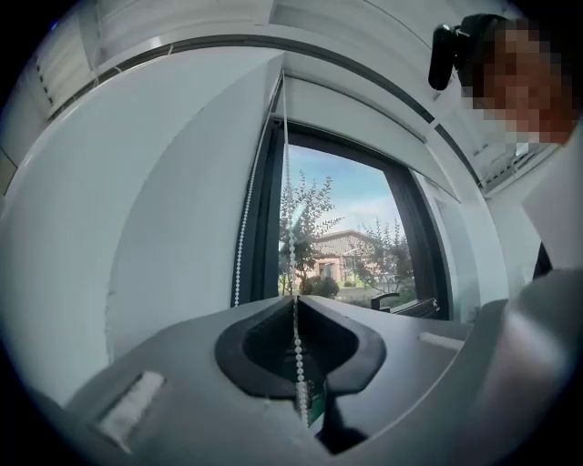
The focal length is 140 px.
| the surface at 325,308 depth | 8.0 cm. |
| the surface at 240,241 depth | 25.2 cm. |
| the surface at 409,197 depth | 57.7 cm. |
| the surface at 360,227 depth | 45.4 cm. |
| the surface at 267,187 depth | 35.5 cm. |
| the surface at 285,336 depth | 8.5 cm. |
